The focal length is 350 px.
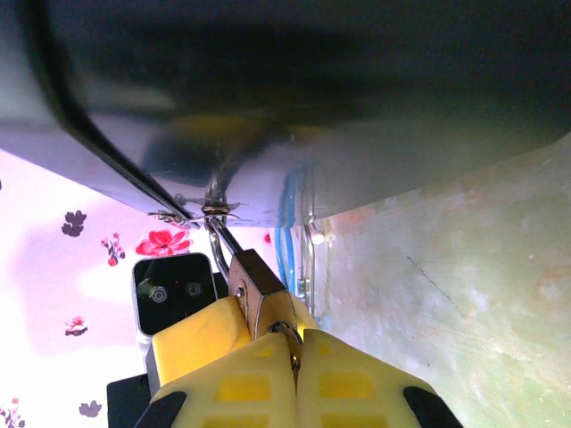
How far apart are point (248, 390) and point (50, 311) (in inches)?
31.47

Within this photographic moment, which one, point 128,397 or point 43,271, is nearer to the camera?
point 128,397

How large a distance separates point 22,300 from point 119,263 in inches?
7.67

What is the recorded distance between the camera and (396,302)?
19.8 centimetres

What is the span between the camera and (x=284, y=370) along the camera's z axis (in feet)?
0.230

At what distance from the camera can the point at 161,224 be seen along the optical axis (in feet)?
2.472

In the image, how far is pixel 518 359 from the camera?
0.115 meters

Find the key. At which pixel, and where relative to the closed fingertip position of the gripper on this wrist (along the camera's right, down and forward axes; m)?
(291, 346), offset (-0.001, -0.005, -0.011)

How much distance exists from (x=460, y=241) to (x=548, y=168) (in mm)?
47

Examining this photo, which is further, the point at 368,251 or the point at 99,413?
the point at 99,413

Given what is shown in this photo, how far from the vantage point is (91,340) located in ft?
2.293

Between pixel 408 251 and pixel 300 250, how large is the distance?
0.254 metres

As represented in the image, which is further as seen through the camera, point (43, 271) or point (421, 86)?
point (43, 271)

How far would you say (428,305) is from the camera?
16.5 cm

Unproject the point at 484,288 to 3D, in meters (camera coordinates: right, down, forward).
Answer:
(0.071, 0.027, 0.125)

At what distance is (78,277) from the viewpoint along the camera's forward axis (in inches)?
28.06

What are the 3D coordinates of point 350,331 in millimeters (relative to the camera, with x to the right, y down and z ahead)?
(53, 99, 294)

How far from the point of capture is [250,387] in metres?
0.072
